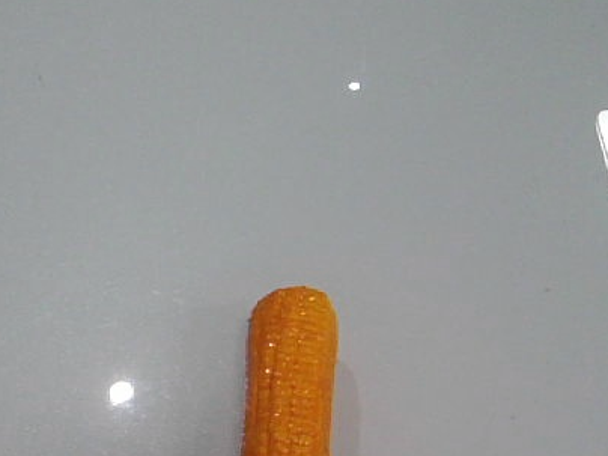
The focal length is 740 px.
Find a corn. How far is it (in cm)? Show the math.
Location: (291, 346)
Edge pixels: (246, 425), (330, 430)
Apparent size = sqrt((330 - 246)^2 + (430 - 425)^2) = 84 px
Actual size ≈ 3.7 cm
Depth = focal length * actual size / apparent size = 740 * 3.7 / 84 = 32.6 cm
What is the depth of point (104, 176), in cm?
48.0
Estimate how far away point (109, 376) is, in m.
0.39
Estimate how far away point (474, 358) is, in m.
0.38
